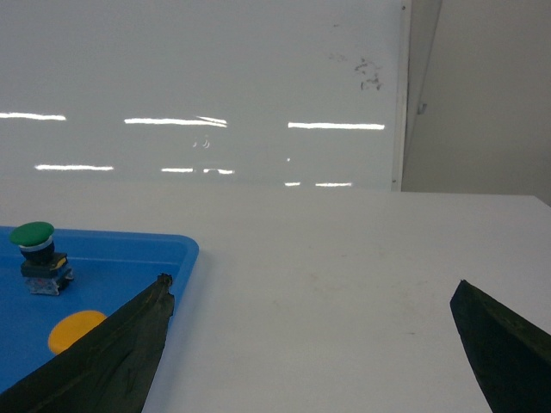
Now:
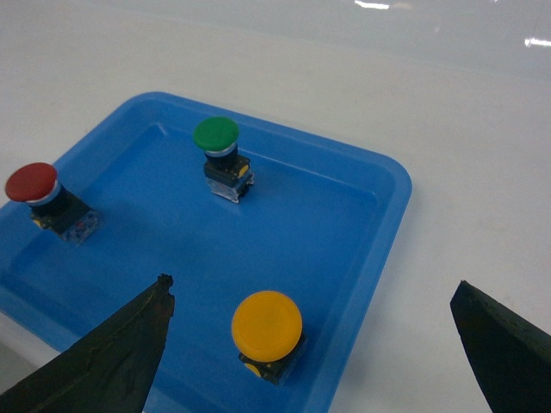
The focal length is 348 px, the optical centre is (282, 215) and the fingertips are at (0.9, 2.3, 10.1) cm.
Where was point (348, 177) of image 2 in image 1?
[154, 257]
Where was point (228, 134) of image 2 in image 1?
[43, 230]
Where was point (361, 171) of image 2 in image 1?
[162, 250]
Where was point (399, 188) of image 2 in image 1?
[190, 251]
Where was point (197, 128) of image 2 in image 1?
[12, 231]
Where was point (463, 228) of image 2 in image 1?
[242, 271]
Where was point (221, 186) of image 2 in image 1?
[40, 281]
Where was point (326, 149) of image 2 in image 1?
[135, 239]
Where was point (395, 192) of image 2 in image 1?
[186, 255]
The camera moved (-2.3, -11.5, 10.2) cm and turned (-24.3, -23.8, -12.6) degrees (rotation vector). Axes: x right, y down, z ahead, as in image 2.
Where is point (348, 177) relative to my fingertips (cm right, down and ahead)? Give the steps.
In image 1: (154, 257)
Lens distortion: small
With the camera's turn undone = (154, 257) rotated by (24.3, 23.8, 12.6) degrees = (313, 94)
Shift in y = 94 - 177 = -83 px
Pixels from centre = 94 - 215 = -121 px
Depth = (focal length * move down - pixels from centre * move ahead) / shift = (348 * (-11.5) - (-121) * 10.2) / (-83) = (-4002 - (-1234.2)) / (-83) = -2767.8 / (-83) = 33.3 cm
Right of the camera = (x - centre x) * depth / focal length = (348 - 282) * 33.3 / 348 = 6.3 cm
Down from the camera = (y - centre y) * depth / focal length = (177 - 215) * 33.3 / 348 = -3.6 cm
From the fingertips = (right, down, depth) - fingertips = (6.3, -3.6, 33.3) - (0.9, 2.3, 10.1) = (5.4, -5.9, 23.2) cm
Is that point where the fingertips would close? no
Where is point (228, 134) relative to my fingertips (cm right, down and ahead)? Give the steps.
In image 1: (43, 230)
Lens distortion: small
With the camera's turn undone = (43, 230) rotated by (24.3, 23.8, 12.6) degrees = (223, 50)
Shift in y = 50 - 134 = -84 px
Pixels from centre = 50 - 215 = -165 px
Depth = (focal length * move down - pixels from centre * move ahead) / shift = (348 * (-11.5) - (-165) * 10.2) / (-84) = (-4002 - (-1683)) / (-84) = -2319 / (-84) = 27.6 cm
Right of the camera = (x - centre x) * depth / focal length = (228 - 282) * 27.6 / 348 = -4.3 cm
Down from the camera = (y - centre y) * depth / focal length = (134 - 215) * 27.6 / 348 = -6.4 cm
From the fingertips = (right, down, depth) - fingertips = (-4.3, -6.4, 27.6) - (0.9, 2.3, 10.1) = (-5.2, -8.7, 17.5) cm
Is that point where the fingertips would close? no
